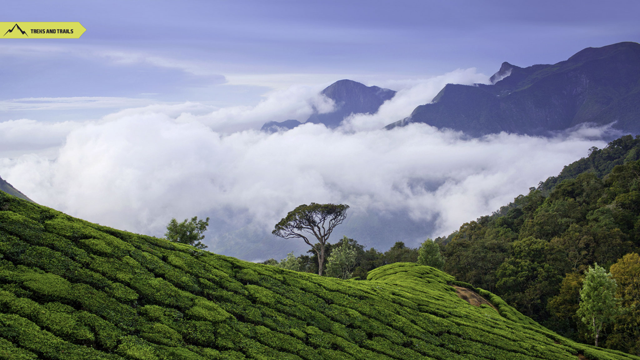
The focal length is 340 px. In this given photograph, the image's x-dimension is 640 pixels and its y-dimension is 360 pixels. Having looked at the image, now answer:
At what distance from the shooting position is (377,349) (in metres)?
20.9

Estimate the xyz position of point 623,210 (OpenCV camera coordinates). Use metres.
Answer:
(67.81, 6.87, 75.25)

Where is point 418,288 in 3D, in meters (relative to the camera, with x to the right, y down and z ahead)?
(10.86, 11.96, 37.25)

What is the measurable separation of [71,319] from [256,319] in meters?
9.07

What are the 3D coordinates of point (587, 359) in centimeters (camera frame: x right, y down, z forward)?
(2252, 1509, 2834)

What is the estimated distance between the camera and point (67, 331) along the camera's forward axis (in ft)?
45.1

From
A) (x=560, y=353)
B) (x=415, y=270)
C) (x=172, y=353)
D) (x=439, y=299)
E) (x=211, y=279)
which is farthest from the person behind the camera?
(x=415, y=270)

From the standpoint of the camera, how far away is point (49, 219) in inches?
781

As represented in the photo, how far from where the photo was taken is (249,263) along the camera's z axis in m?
27.7

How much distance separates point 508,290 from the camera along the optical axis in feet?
197

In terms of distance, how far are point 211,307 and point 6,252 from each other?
9.96 m

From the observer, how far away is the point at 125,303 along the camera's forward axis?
16766 millimetres

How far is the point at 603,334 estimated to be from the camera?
42.7 metres

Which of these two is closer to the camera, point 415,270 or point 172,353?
point 172,353

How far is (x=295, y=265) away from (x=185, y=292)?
1959 inches

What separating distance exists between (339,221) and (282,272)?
4193 centimetres

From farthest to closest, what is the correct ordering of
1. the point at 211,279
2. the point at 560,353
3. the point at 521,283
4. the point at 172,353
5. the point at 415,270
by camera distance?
the point at 521,283, the point at 415,270, the point at 560,353, the point at 211,279, the point at 172,353

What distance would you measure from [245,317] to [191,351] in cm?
439

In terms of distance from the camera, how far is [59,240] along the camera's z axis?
1822 cm

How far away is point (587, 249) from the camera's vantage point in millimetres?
68875

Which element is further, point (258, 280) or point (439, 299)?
point (439, 299)

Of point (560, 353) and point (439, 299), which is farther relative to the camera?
point (439, 299)

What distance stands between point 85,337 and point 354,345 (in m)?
14.0
